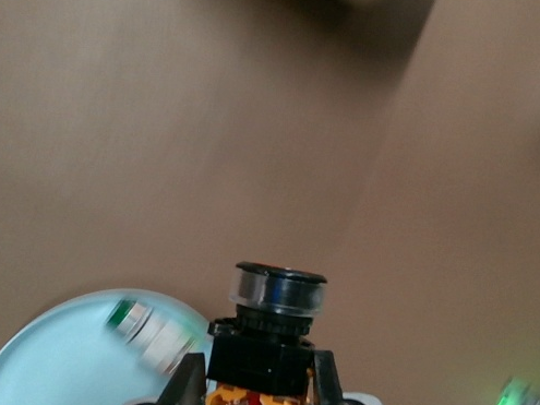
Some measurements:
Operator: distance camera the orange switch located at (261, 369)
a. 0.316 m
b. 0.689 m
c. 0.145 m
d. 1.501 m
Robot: c
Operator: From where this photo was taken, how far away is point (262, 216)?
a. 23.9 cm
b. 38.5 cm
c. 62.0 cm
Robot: b
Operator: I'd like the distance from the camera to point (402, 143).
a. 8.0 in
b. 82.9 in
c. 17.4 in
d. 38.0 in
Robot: c
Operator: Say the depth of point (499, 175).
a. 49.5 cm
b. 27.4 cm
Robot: a
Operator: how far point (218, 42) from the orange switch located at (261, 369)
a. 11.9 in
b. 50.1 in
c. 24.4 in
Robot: a
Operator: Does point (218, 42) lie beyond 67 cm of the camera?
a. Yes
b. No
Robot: b
